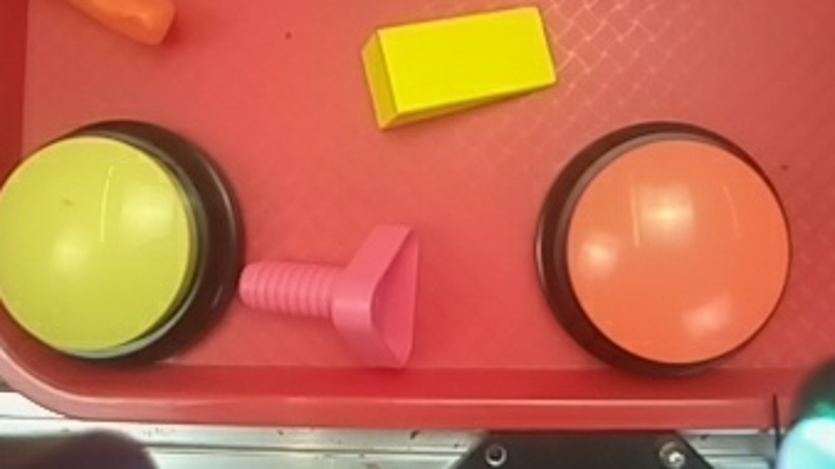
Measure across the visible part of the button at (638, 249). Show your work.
True size: about 8.3 cm
Endpoints: (539, 249), (786, 249)
Apparent size = 786 - 539 = 247 px
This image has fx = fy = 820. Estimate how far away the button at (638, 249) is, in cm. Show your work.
Depth = focal length * true size / apparent size = 820 * 8.3 / 247 = 27.6 cm
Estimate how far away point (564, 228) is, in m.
0.28
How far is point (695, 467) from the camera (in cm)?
29.1
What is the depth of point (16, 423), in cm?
29.9
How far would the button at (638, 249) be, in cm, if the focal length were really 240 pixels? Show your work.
Depth = focal length * true size / apparent size = 240 * 8.3 / 247 = 8.1 cm
